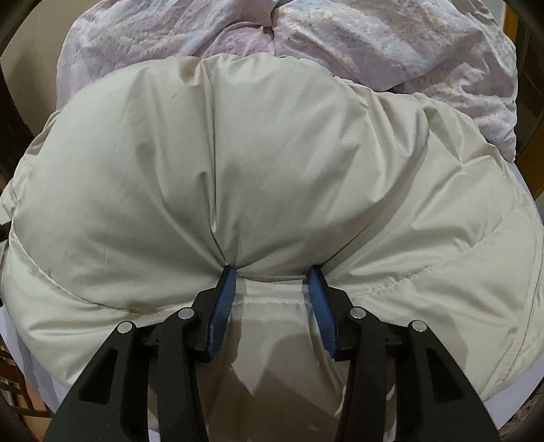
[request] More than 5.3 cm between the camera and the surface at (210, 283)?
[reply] yes
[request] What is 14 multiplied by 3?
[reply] It's 42
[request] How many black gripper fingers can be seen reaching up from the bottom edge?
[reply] Two fingers
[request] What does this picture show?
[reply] Two dark gripper fingers are up against a puffy, off-white padded fabric item, with wrinkled greyish fabric behind it.
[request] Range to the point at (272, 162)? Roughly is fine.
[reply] Roughly 9 cm from the viewpoint.
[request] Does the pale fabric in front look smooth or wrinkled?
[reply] It has smooth, puffy areas with fine wrinkles along the seams.
